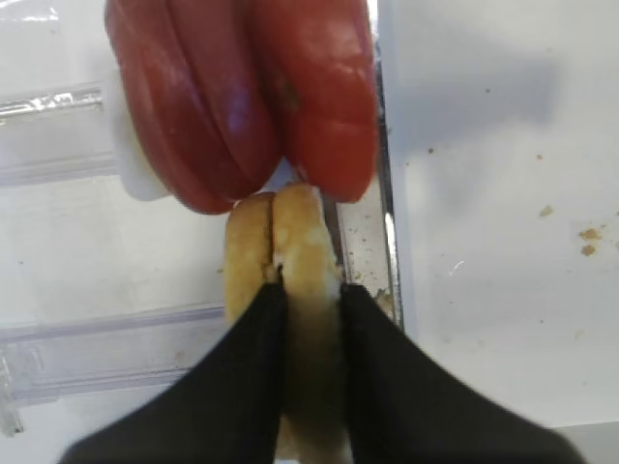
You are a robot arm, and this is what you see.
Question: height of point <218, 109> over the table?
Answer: approx. 5.6 centimetres

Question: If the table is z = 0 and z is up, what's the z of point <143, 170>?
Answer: approx. 5.5 centimetres

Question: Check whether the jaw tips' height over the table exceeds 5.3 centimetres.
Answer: yes

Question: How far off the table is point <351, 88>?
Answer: approx. 6.1 centimetres

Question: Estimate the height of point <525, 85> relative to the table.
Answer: approx. 0.0 centimetres

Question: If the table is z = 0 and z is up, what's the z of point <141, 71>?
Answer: approx. 6.1 centimetres

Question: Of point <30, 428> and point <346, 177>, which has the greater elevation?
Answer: point <346, 177>

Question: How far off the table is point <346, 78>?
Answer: approx. 6.1 centimetres

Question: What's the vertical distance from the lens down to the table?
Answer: approx. 18.8 centimetres

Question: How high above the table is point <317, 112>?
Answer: approx. 5.5 centimetres

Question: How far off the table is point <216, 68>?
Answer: approx. 5.5 centimetres

